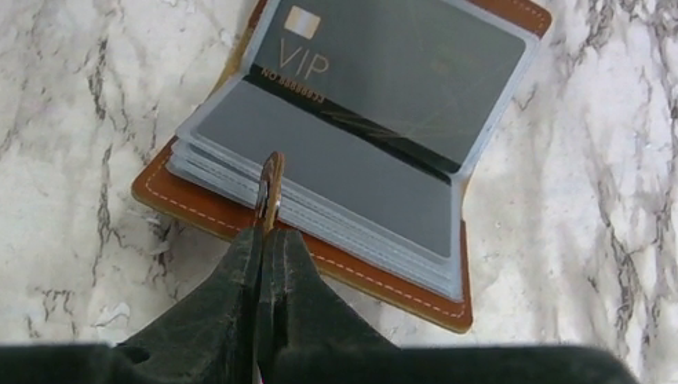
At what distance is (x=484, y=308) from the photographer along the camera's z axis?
9.74 inches

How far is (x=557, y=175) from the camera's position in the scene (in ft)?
0.913

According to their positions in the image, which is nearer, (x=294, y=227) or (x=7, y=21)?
(x=294, y=227)

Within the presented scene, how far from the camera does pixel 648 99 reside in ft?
1.028

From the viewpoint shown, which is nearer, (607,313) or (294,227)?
(294,227)

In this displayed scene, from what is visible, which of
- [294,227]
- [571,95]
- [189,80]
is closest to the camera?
[294,227]

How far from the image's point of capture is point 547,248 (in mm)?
267

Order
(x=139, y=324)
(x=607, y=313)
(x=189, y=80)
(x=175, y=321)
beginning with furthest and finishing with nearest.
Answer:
1. (x=607, y=313)
2. (x=189, y=80)
3. (x=139, y=324)
4. (x=175, y=321)

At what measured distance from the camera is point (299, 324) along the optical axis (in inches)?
3.40

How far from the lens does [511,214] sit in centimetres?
26.3

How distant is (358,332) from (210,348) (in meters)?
0.021

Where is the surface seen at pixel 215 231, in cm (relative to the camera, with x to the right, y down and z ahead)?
(-3.5, 1.1, 16.7)

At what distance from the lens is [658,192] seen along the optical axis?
0.988 feet

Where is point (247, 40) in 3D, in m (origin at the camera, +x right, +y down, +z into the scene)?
(-0.034, -0.056, 0.217)

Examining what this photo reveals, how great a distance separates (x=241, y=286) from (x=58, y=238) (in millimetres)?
113

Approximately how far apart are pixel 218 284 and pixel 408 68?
13.2 centimetres

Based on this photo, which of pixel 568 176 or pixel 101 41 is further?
pixel 568 176

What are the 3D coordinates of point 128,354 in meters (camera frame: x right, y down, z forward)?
(-0.027, 0.021, 0.074)

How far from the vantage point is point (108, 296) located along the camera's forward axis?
0.629 ft

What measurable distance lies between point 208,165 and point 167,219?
0.046 meters

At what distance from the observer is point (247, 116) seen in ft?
0.623

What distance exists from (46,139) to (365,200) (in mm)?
109
